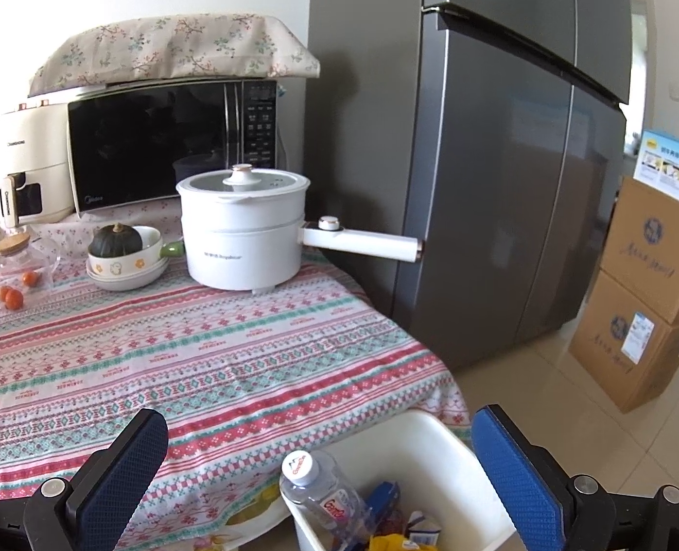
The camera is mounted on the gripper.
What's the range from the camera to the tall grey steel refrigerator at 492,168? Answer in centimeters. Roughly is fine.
61 cm.
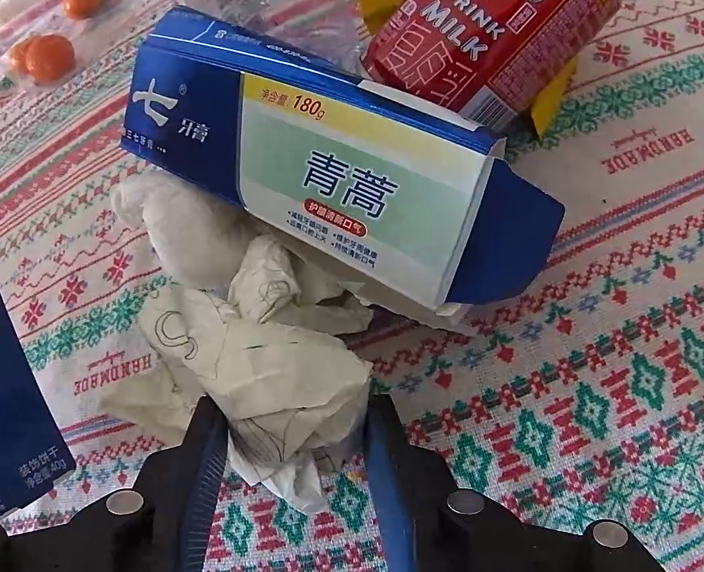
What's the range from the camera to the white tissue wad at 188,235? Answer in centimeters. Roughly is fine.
14 cm.
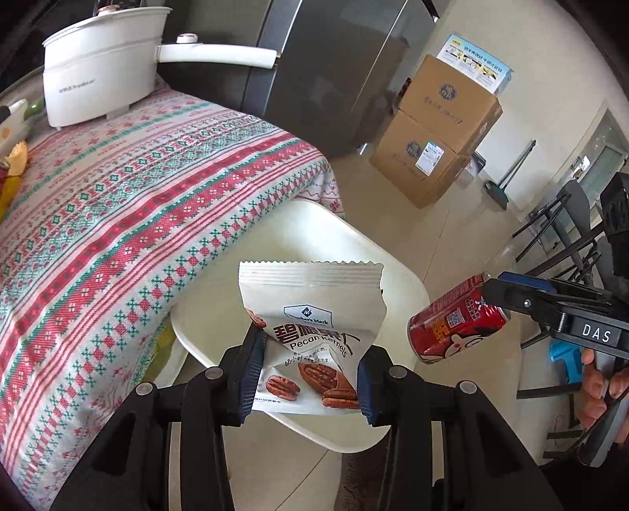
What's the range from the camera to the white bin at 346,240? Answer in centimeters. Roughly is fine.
30 cm.
